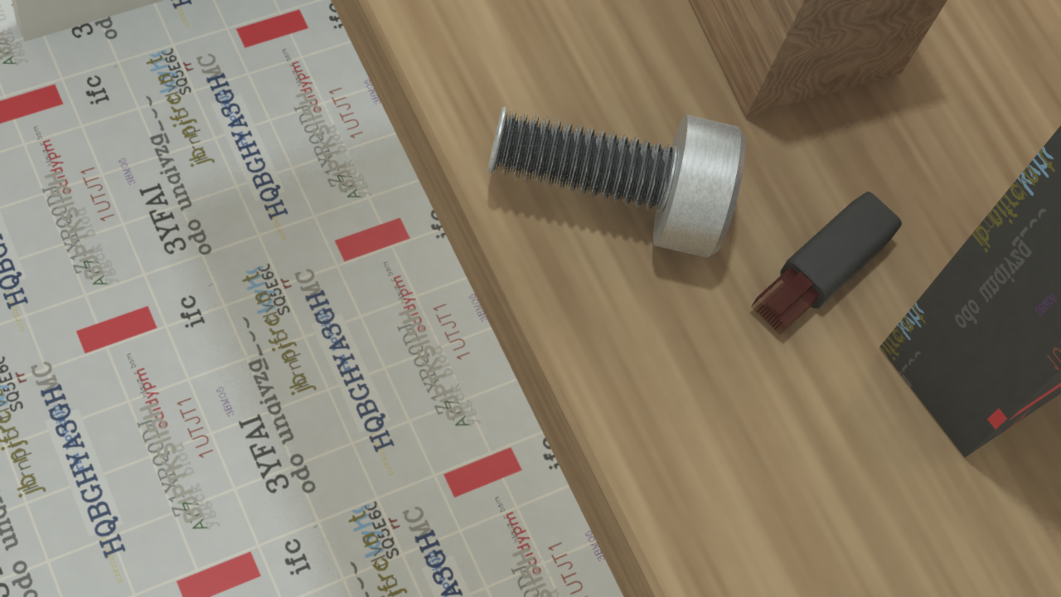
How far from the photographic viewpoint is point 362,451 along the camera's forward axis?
134.5cm

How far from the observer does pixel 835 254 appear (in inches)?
19.86

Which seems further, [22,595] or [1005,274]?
[22,595]

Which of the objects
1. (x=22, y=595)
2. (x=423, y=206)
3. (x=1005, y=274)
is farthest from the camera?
(x=423, y=206)

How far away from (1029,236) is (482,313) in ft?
3.27

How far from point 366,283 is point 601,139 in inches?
36.41

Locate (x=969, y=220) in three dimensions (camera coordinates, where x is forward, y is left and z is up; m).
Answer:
(0.530, -0.132, 0.023)

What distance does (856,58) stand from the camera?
20.65 inches

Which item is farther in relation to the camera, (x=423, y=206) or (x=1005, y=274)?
(x=423, y=206)

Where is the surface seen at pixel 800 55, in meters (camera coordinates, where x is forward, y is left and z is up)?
(0.508, -0.078, 0.070)

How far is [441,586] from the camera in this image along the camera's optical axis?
130.9 centimetres

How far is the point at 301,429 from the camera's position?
1.34 m

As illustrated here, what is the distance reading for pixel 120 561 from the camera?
1.28 m

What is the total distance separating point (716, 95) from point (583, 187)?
0.214 ft

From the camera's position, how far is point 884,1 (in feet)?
1.63

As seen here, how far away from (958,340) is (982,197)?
8.0 cm

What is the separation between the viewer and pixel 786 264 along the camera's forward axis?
1.657 feet
